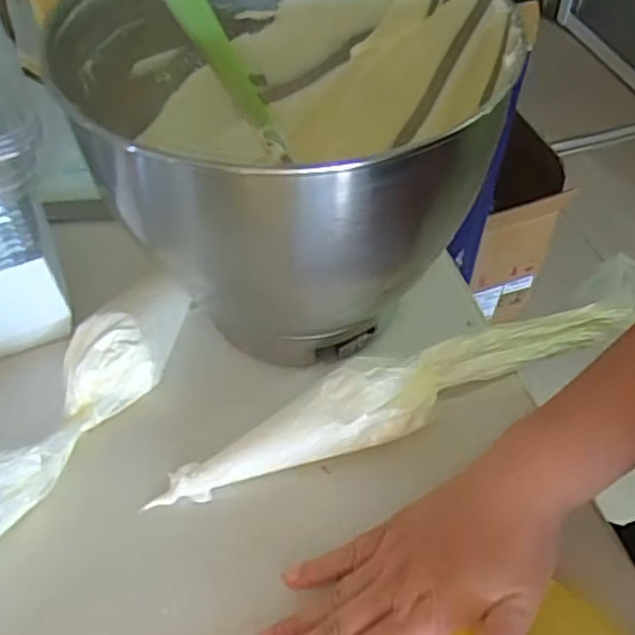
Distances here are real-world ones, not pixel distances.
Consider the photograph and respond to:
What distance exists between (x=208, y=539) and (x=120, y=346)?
13.3 centimetres

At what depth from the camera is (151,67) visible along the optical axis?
463 mm

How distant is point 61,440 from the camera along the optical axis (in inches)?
16.67

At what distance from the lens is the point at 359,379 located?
0.419 meters

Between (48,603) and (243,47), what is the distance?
0.380 meters

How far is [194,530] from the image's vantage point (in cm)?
42.0

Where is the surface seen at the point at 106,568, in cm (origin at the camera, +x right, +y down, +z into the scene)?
(-12.3, 14.6, 41.1)

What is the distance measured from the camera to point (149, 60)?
1.505 feet

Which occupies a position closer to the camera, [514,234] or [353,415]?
[353,415]

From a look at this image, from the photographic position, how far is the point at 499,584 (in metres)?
0.328

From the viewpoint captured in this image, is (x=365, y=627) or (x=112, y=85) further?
(x=112, y=85)

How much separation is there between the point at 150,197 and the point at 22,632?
25.4 centimetres

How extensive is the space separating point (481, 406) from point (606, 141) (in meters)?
1.958

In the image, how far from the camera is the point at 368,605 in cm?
35.6

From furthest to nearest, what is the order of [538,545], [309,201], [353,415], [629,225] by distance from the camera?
[629,225] > [353,415] > [538,545] > [309,201]

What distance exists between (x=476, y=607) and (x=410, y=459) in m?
0.119

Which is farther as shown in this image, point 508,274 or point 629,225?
point 629,225

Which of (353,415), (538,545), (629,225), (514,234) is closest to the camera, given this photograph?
(538,545)

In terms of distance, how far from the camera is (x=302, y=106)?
0.504 meters

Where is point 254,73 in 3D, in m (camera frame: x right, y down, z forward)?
(-0.046, -0.181, 0.508)

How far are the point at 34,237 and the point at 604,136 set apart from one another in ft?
6.923

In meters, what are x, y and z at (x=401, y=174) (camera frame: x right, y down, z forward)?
(0.037, -0.063, 0.302)

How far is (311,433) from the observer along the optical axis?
414mm
